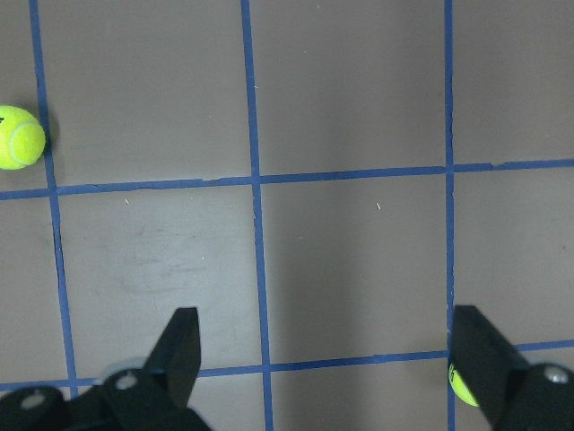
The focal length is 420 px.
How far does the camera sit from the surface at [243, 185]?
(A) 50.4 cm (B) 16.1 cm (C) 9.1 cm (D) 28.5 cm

(A) 50.4 cm

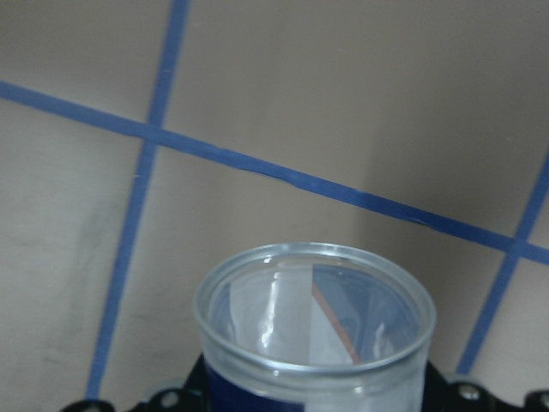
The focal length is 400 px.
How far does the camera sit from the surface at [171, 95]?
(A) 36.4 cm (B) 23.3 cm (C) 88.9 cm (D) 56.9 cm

(B) 23.3 cm

